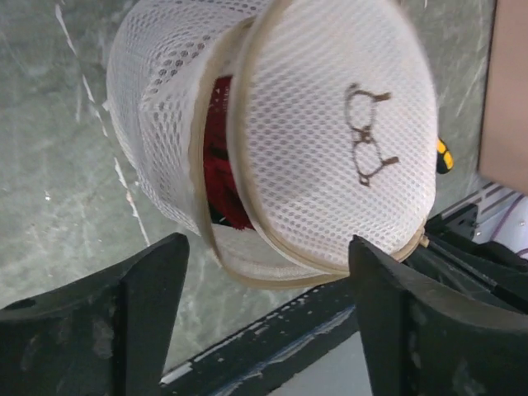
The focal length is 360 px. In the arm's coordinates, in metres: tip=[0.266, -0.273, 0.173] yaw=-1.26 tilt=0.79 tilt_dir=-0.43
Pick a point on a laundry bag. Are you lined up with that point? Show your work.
Laundry bag: pixel (273, 109)
Going straight down, the gripper lands at: (158, 164)
Error right in the picture ≈ 0.018 m
Error up in the picture ≈ 0.052 m
Picture right, in the arm's axes = (cos(yaw), sin(yaw)) = (cos(-1.26), sin(-1.26)) = (0.306, -0.952)
Picture up, in the arm's axes = (-sin(yaw), cos(yaw)) = (0.952, 0.306)
Move = error right * picture right + error up * picture up = 0.018 * (0.306, -0.952) + 0.052 * (0.952, 0.306) = (0.055, -0.001) m
Target = tip + move = (0.266, -0.273) + (0.055, -0.001) = (0.321, -0.274) m
Length of the move = sqrt(0.055^2 + (-0.001)^2) = 0.055 m
Lined up (within 0.02 m)? 0.055 >= 0.02, so no
